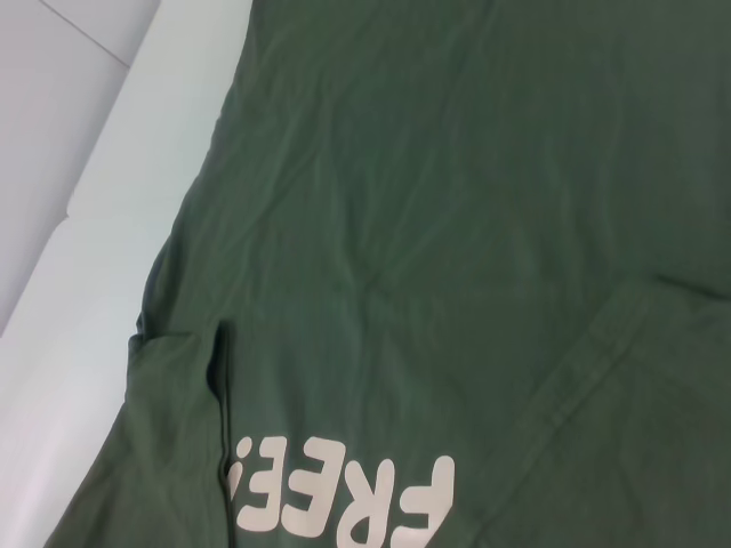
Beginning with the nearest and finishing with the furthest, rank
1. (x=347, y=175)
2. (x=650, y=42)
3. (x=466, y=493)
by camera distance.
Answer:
(x=466, y=493), (x=650, y=42), (x=347, y=175)

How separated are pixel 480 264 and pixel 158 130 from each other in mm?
496

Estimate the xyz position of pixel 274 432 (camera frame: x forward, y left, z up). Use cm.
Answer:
(42.7, 6.0, -9.5)

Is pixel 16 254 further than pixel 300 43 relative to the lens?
Yes

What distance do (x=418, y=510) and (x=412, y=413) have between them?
0.165 feet

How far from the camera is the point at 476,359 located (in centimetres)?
35.6

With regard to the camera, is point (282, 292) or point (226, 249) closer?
point (282, 292)

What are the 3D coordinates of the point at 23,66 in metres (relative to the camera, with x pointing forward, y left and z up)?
(0.821, 0.409, 0.247)

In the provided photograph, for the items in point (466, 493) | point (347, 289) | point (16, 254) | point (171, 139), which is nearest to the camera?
point (466, 493)

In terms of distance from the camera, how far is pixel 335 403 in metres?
0.405

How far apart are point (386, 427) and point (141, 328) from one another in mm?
278

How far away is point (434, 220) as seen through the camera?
42.1 cm

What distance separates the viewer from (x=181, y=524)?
17.23 inches

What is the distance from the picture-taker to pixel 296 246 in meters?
0.499

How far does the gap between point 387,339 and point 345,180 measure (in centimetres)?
14.6

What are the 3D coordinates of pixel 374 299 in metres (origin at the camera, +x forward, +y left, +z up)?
(0.423, -0.001, -0.014)

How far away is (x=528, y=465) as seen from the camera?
312mm

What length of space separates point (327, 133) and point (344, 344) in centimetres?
19.5

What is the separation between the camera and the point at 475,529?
1.032 ft

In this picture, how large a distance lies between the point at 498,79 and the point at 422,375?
0.653ft

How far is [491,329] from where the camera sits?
358mm

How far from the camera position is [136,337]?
1.823ft
